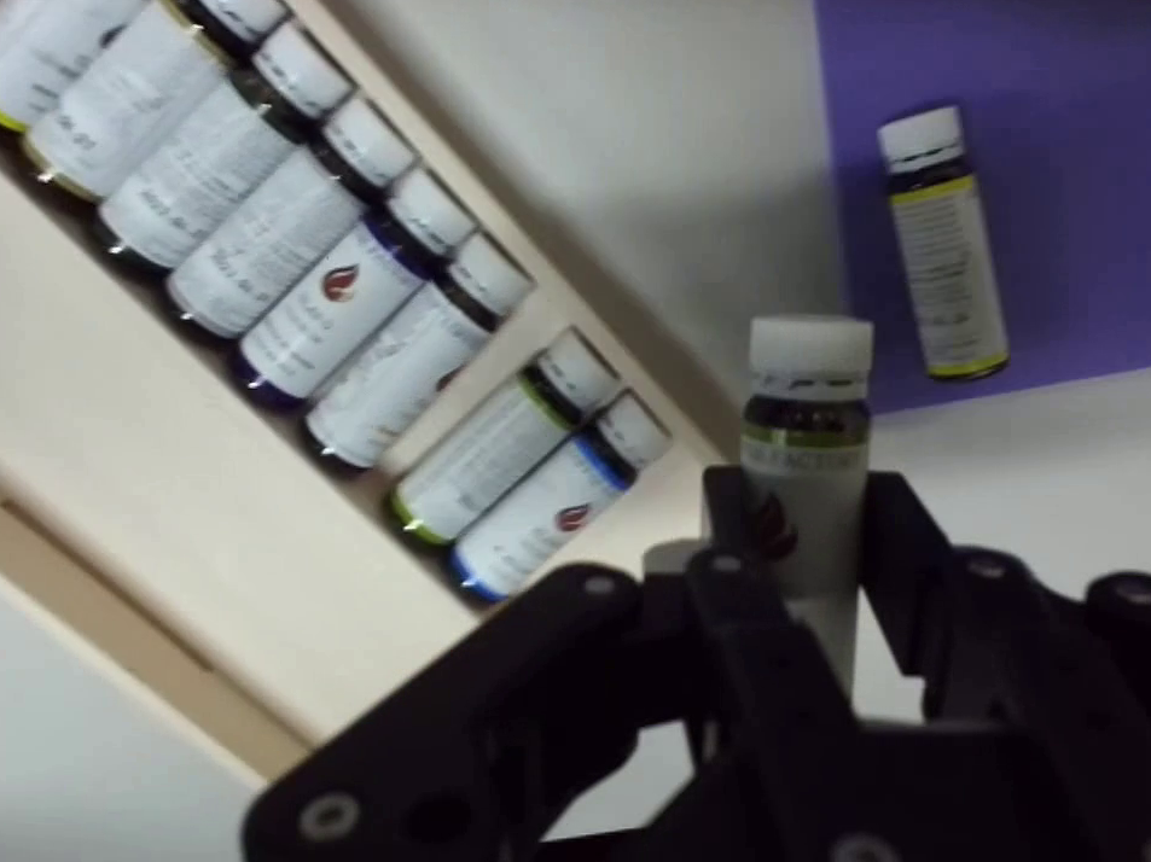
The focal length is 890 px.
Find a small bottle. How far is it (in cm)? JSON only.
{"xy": [936, 205], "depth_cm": 25.1}
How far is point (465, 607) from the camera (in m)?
0.272
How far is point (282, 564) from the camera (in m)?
0.283
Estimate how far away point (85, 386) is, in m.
0.263
